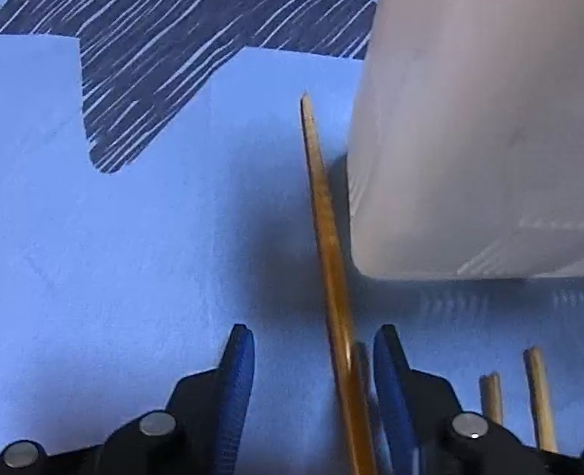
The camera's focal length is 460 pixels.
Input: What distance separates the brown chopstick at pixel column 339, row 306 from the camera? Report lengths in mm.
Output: 147 millimetres
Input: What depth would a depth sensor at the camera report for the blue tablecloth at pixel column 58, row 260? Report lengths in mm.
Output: 149 millimetres
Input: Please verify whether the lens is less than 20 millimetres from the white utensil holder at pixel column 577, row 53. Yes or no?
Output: no
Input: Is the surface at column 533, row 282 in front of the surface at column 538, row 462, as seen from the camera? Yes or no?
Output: no
